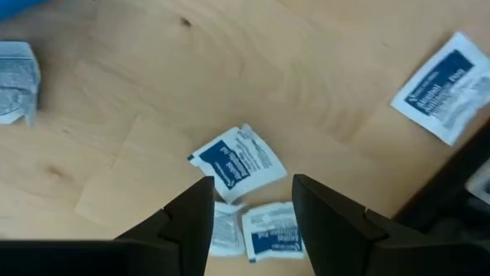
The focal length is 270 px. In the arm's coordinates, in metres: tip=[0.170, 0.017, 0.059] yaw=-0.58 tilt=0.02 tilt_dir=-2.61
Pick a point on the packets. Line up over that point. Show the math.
Packets: at (235, 162)
Spot straight below the gripper: (244, 133)
Error right in the image ≈ -0.004 m
Error up in the image ≈ -0.021 m
Image right, in the arm's axes = (cos(yaw), sin(yaw)) = (cos(-0.58), sin(-0.58)) = (0.836, -0.548)
Image up, in the arm's axes = (-sin(yaw), cos(yaw)) = (0.548, 0.836)
Move = error right × image right + error up × image up = -0.004 × (0.836, -0.548) + (-0.021) × (0.548, 0.836) = (-0.015, -0.015) m
Target = tip + move = (0.170, 0.017) + (-0.015, -0.015) = (0.155, 0.002) m
Distance to move = √((-0.015)² + (-0.015)²) = 0.021 m
Lined up to begin with (within 0.02 m)? 0.021 ≥ 0.02, so no
